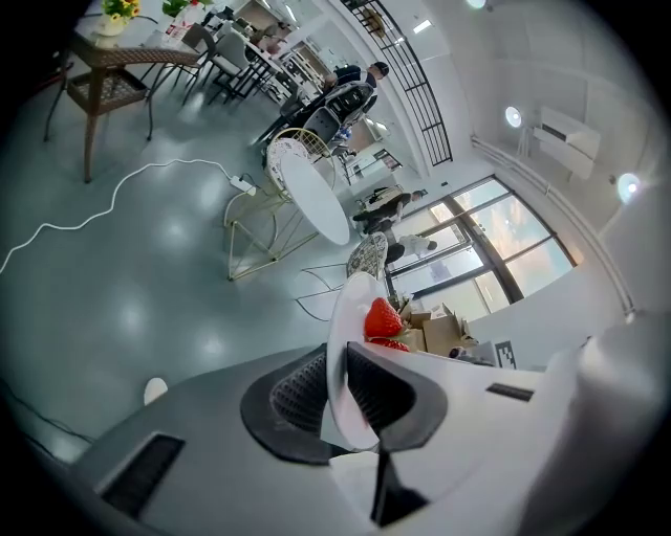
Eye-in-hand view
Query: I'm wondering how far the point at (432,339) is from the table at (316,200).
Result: 8.7 feet or so.
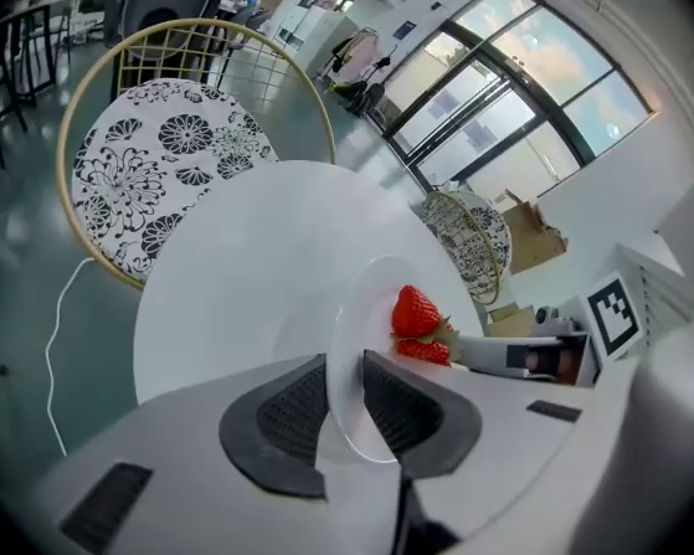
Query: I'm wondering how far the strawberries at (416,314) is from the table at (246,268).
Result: 0.4 feet or so.
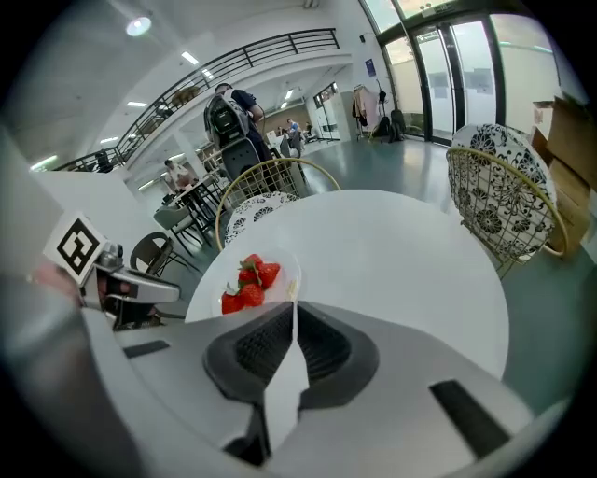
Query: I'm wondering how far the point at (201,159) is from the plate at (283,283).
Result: 16.9 feet or so.
